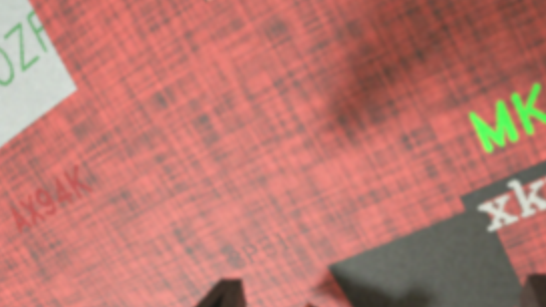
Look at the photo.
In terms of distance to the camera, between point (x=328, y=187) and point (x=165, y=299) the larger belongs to point (x=165, y=299).
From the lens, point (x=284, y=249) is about seventeen centimetres away.
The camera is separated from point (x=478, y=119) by fourteen centimetres.
